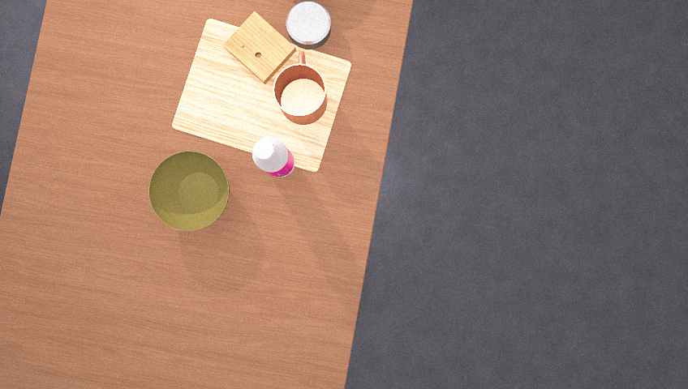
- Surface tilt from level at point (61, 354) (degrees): 0 degrees
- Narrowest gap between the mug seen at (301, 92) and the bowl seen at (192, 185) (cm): 14.9 centimeters
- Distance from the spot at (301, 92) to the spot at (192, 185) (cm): 27.6 centimeters
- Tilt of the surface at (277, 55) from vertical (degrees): 90 degrees
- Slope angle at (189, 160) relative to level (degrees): 55 degrees
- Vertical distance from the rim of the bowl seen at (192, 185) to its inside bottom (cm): 5.4 centimeters
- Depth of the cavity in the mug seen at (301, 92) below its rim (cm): 7.8 centimeters
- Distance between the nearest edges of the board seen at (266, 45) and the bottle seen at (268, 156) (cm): 12.7 centimeters
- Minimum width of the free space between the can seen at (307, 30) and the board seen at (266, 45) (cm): 0.6 centimeters
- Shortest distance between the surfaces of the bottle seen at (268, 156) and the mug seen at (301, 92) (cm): 5.3 centimeters
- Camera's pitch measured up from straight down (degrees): 3 degrees
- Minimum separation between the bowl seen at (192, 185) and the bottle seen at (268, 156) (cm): 6.6 centimeters
